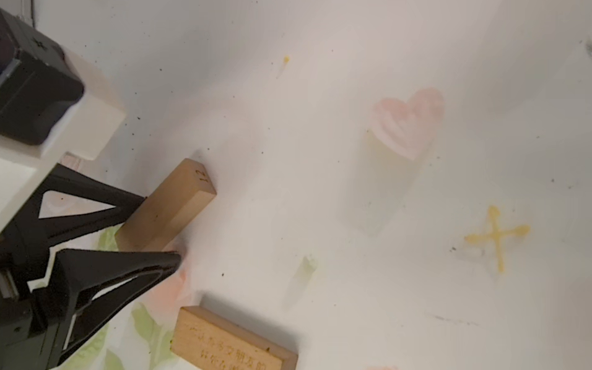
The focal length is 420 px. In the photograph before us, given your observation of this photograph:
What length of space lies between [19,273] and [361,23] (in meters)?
0.205

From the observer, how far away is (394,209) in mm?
202

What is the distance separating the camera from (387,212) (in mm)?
203

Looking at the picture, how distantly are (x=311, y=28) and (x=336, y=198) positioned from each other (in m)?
0.098

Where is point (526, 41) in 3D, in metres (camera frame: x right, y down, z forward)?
(0.105, -0.060, 0.182)

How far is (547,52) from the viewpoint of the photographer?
176 mm

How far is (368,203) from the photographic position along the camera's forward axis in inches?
8.26

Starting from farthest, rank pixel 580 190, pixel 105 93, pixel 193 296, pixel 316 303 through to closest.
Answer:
1. pixel 193 296
2. pixel 316 303
3. pixel 105 93
4. pixel 580 190

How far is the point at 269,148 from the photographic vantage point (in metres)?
0.251

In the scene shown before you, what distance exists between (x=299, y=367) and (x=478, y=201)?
12.0 cm

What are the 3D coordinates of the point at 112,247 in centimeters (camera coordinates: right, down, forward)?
(-13.1, 4.3, 31.3)

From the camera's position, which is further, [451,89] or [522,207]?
[451,89]

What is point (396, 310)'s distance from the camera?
0.192 metres

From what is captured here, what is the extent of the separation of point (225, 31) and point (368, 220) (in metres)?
0.160

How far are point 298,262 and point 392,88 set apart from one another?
0.099 m

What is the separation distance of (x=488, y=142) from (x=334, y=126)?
0.081 m

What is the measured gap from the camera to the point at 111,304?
249mm

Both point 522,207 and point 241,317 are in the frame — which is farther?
point 241,317

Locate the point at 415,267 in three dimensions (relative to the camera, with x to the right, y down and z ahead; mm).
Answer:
(57, 37, 191)

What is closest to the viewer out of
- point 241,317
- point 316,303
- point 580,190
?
point 580,190

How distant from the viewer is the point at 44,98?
0.169 m

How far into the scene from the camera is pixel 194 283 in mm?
264

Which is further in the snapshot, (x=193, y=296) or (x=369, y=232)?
(x=193, y=296)
